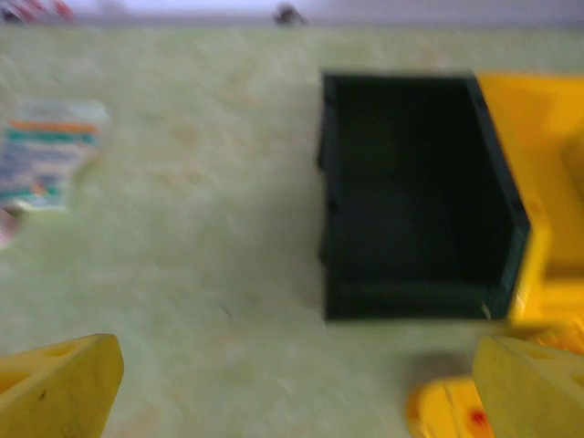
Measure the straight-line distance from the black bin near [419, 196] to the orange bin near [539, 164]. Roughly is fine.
I'd say 123 millimetres.
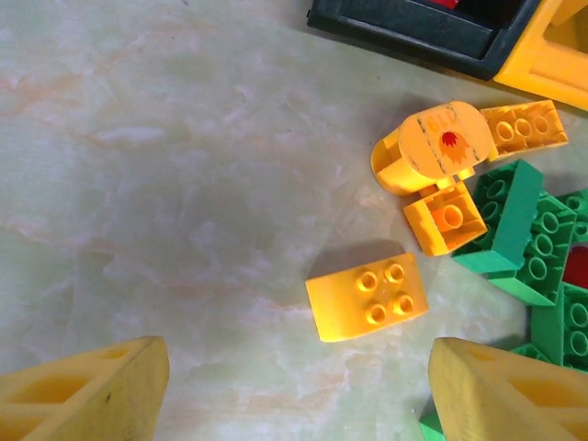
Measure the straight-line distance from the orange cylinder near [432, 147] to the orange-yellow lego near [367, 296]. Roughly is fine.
I'd say 86 millimetres.
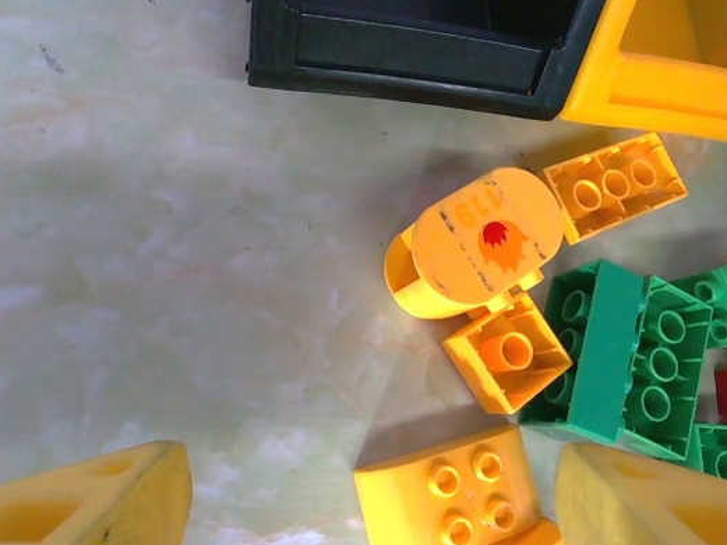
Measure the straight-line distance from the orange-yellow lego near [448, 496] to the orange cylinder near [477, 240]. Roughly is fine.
I'd say 85 millimetres.
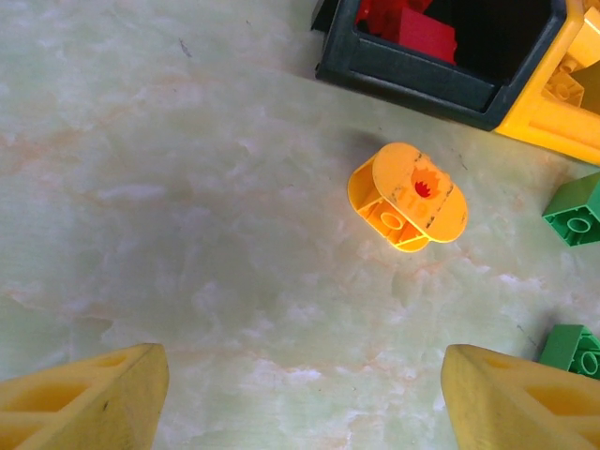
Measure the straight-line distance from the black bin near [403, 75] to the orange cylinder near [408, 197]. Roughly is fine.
I'd say 69 millimetres.
